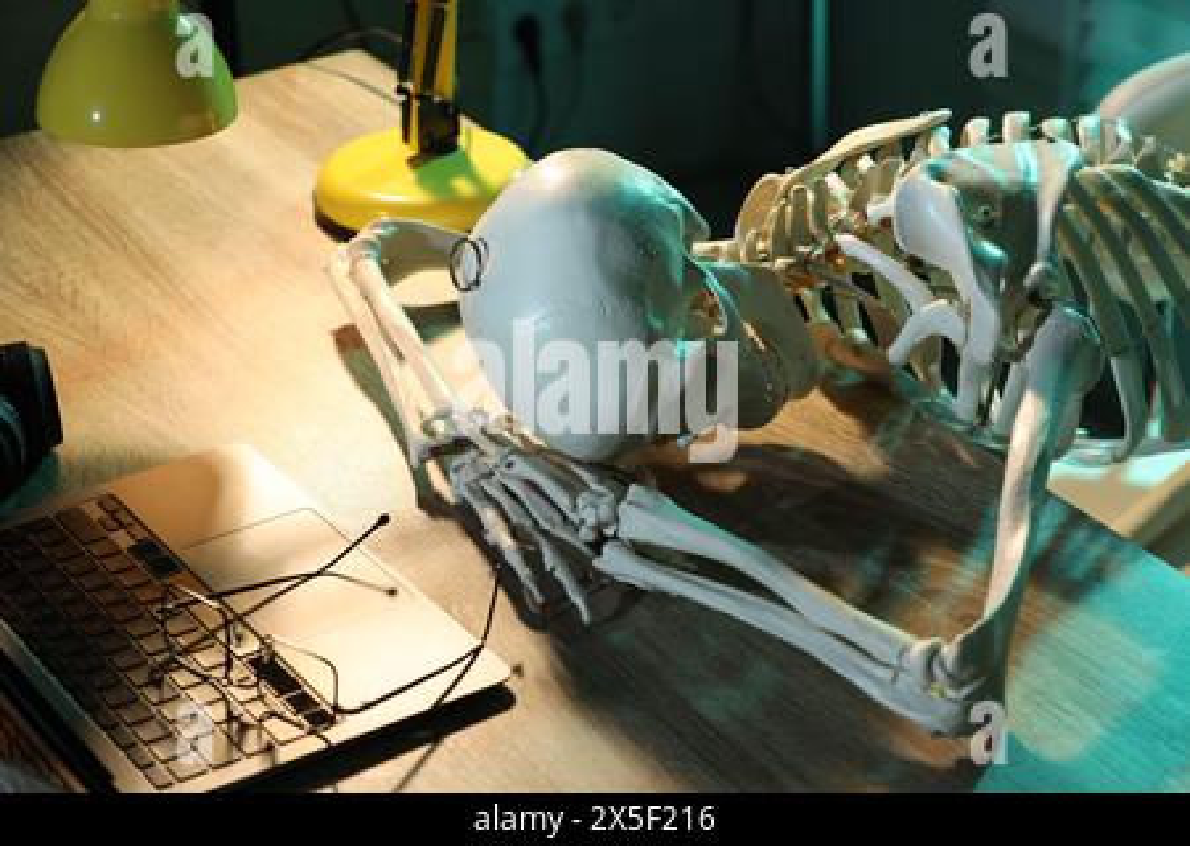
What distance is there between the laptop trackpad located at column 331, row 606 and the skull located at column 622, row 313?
Around 0.23m
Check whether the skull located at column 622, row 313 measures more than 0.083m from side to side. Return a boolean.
True
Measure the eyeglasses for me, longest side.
Around 0.17m
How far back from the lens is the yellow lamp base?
Around 2.15m
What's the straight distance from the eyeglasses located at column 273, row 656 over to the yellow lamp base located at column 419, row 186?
Around 0.56m
